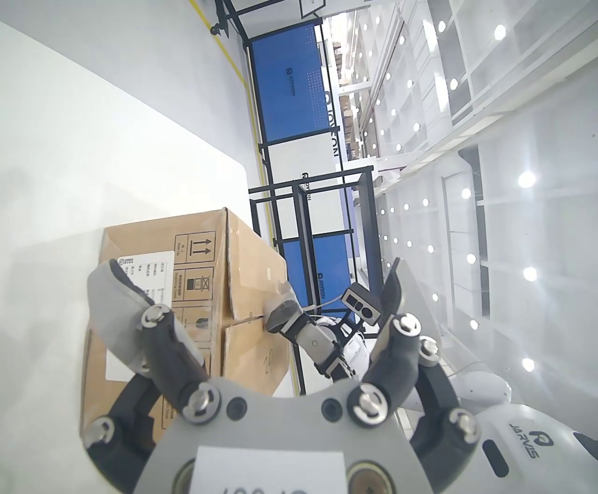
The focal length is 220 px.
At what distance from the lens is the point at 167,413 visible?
202 mm

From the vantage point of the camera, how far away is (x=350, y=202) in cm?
303.8

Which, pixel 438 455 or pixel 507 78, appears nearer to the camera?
pixel 438 455

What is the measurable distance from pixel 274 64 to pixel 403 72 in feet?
8.707

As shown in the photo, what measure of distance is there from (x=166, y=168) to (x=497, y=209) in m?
5.284

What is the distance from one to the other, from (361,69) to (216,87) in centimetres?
338.2

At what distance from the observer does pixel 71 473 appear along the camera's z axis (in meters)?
0.182

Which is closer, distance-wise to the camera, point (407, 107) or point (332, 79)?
point (332, 79)

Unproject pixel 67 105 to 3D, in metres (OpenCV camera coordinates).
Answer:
(-0.237, -0.159, 0.221)

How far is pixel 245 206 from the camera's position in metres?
0.734

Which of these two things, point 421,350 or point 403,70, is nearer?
point 421,350

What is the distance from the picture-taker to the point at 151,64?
48.98 inches

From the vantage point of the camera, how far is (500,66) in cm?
279.9

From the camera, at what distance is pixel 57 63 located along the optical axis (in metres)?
0.208

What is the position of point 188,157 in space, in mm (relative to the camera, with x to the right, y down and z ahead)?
(-194, -188, 443)

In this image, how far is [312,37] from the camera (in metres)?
2.811

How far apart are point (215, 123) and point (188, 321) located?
2.194 m

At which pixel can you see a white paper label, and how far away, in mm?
[149, 276], 238 mm
